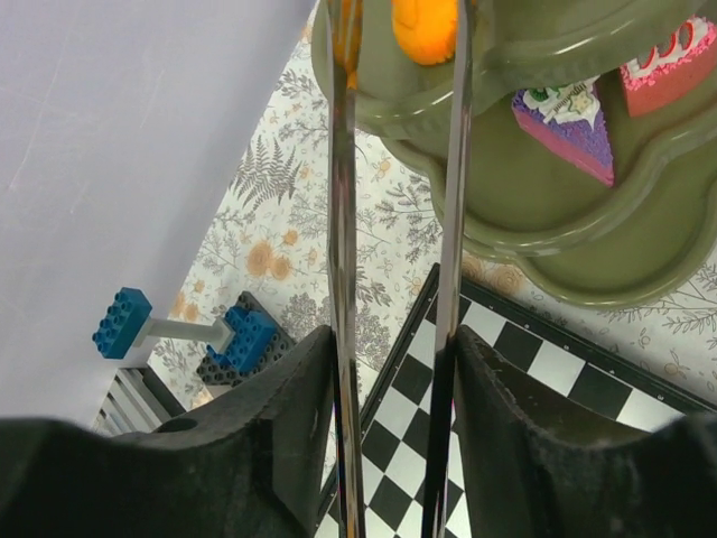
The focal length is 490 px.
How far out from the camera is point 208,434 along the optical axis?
0.069 metres

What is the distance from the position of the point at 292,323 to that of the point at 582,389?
326 mm

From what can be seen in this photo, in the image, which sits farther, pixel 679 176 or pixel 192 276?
pixel 192 276

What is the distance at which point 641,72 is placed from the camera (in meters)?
0.234

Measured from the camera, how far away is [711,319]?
329mm

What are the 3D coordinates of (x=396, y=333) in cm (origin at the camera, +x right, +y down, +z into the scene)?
(3.8, 6.4, 48.1)

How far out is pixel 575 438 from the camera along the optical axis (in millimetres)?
61

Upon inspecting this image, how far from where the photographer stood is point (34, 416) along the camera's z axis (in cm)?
69.4

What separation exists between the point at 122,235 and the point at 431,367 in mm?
464

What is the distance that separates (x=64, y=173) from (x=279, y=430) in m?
0.616

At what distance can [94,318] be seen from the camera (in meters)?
0.691

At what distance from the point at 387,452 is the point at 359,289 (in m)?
0.167

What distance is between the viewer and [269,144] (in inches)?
25.48

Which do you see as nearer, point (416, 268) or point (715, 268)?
point (715, 268)

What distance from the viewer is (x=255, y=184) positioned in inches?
25.47

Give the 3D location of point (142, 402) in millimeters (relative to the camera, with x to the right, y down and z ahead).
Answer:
(-303, 189, 703)

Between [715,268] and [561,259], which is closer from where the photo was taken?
[715,268]
